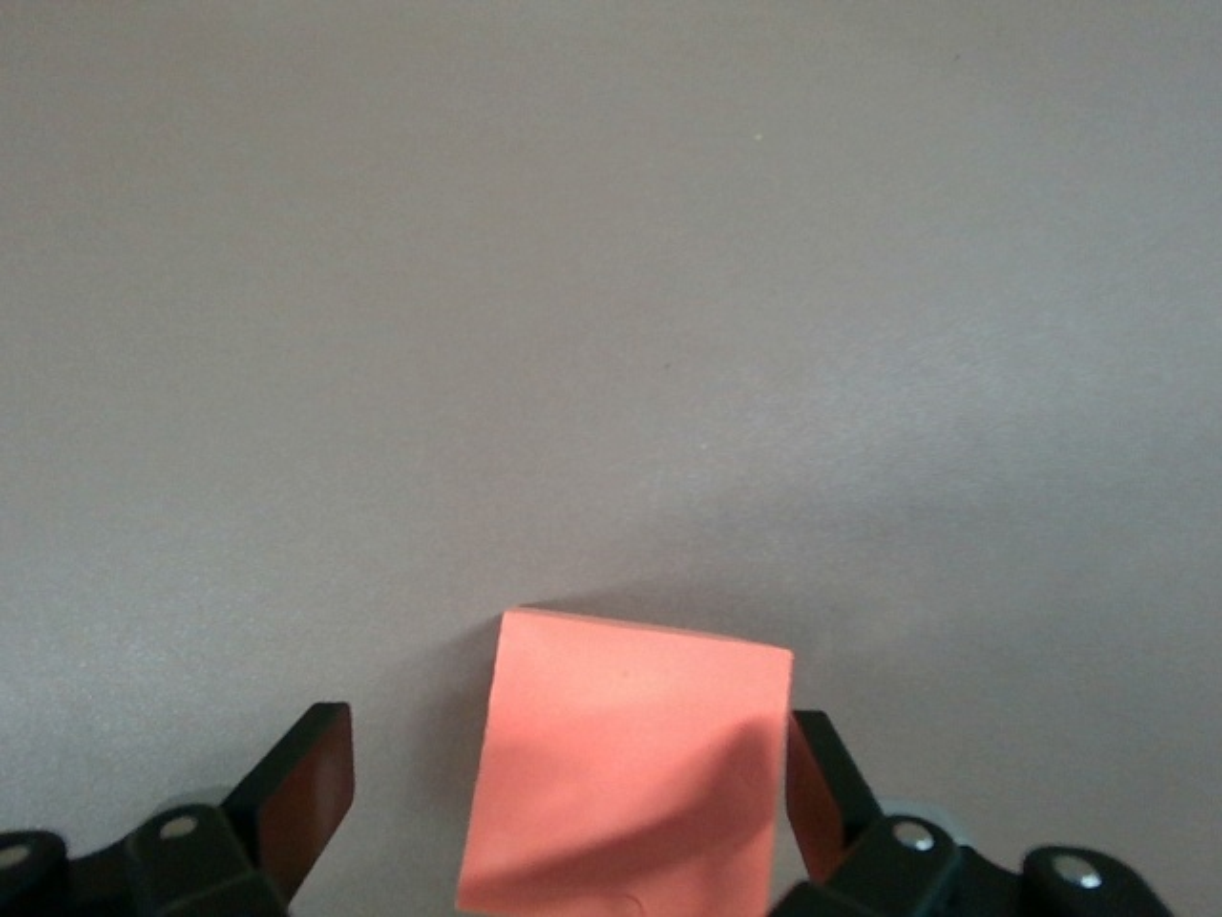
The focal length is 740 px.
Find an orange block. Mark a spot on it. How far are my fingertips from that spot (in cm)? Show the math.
Where the fingertips would meet: at (570, 746), depth: about 16.4 cm
Orange block: at (634, 740), depth: about 14.9 cm
Forward = object depth - fingertip depth = 14.9 - 16.4 = -1.5 cm
Right of the fingertips: about 1.4 cm
Down from the fingertips: about -0.7 cm
Straight-line distance = sqrt(forward^2 + right^2 + down^2) = sqrt((-1.5)^2 + 1.4^2 + (-0.7)^2) = 2.2 cm
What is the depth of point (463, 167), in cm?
23.3
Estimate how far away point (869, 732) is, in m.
0.213
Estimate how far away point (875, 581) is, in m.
0.220
